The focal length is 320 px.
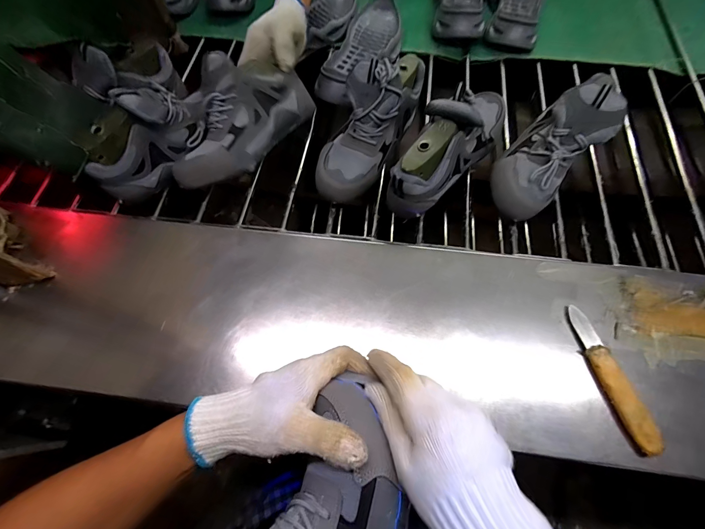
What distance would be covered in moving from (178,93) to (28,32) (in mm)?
192

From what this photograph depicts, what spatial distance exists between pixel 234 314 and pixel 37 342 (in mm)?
239

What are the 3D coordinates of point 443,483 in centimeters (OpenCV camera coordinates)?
(6.2, 15.1, 22.0)

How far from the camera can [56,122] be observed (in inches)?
17.94

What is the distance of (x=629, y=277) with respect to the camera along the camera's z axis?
1.374 feet

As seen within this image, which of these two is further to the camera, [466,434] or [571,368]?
[571,368]

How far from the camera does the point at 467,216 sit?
0.502 meters

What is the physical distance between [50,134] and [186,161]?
0.552ft

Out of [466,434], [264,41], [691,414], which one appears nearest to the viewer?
[466,434]

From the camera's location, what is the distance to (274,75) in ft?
1.678

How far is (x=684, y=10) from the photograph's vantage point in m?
0.673

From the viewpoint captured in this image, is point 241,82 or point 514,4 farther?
point 514,4

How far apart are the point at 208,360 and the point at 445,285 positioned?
1.015ft

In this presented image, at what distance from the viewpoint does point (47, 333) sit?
400 millimetres

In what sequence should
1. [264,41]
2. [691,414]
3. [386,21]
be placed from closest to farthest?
1. [691,414]
2. [264,41]
3. [386,21]

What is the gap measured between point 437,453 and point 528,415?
0.192 m

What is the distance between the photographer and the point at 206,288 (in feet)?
1.397

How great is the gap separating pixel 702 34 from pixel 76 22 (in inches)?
45.56

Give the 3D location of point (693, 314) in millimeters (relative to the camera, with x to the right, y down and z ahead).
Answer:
(418, 62, 392)

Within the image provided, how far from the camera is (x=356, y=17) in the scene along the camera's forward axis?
667 mm

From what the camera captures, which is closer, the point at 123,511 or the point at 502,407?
the point at 123,511

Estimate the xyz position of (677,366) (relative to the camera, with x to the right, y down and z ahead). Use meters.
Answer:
(0.378, 0.118, 0.373)

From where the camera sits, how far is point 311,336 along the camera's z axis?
0.400 m
